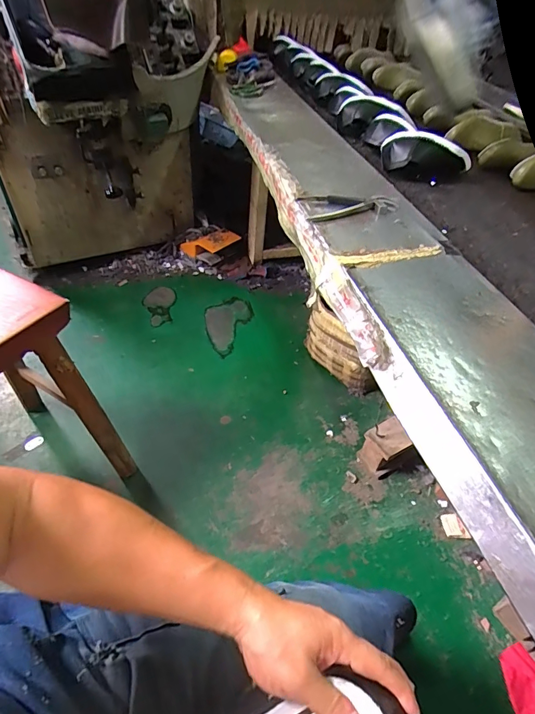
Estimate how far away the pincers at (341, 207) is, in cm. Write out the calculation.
Edges: (306, 206), (394, 202)
Actual span across the view ≈ 17.0 cm
Apparent span = √((394 - 306)² + (206 - 202)²) = 88 px
Focal length ≈ 410 px
Depth = focal length · actual span / apparent span = 410 · 17.0 / 88 = 79.2 cm
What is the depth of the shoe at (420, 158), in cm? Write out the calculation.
Edges: (379, 155), (469, 155)
Actual span across the view ≈ 22.2 cm
Apparent span = 469 - 379 = 90 px
Depth = focal length · actual span / apparent span = 410 · 22.2 / 90 = 101.1 cm
